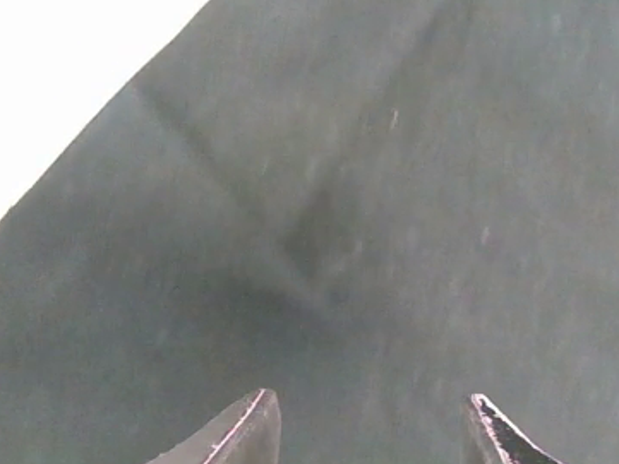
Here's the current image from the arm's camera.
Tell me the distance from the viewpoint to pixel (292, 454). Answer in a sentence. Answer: The depth is 19.8 cm.
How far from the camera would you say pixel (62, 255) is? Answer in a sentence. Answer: I'd estimate 17.8 cm.
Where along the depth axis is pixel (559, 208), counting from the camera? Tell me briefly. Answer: 20.0 cm, roughly.
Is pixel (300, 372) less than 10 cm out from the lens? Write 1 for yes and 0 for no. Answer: 0
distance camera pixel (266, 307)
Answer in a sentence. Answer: That's 18.9 cm.
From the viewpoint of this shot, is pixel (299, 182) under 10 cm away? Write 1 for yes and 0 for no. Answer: 0
